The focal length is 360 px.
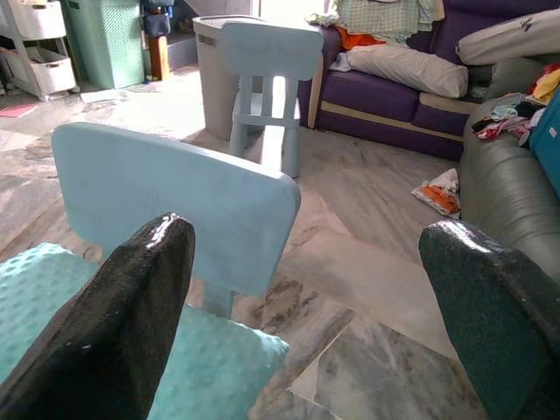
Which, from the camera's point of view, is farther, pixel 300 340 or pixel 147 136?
pixel 300 340

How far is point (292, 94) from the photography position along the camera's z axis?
150.6 cm

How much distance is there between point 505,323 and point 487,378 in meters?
0.02

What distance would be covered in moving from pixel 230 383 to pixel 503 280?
0.42m

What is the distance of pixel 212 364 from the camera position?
0.44 m

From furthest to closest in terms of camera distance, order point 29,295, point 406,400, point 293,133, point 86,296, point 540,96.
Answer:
point 293,133 → point 540,96 → point 406,400 → point 29,295 → point 86,296

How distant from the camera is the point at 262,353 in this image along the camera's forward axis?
47.8 centimetres

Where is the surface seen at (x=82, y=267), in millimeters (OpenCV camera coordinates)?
(-292, 96, 533)

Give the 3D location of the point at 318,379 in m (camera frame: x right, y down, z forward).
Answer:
(0.104, 0.468, 0.946)

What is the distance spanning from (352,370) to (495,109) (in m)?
1.07

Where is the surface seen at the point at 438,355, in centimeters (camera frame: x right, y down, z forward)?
(46.5, 44.4, 103.5)

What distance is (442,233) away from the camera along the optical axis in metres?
0.09

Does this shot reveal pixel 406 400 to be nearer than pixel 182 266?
No

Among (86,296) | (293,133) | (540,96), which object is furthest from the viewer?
(293,133)

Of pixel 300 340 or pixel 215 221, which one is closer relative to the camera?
pixel 215 221

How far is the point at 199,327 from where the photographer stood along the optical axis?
475 mm

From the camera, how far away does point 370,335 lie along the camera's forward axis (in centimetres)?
106.8

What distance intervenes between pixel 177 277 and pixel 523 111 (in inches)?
59.09

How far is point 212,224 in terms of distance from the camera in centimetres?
50.1

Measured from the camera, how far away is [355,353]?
3.339ft

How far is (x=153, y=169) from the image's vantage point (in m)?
0.50

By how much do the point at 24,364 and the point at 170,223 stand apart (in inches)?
1.60

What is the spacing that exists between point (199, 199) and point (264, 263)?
12.5 centimetres
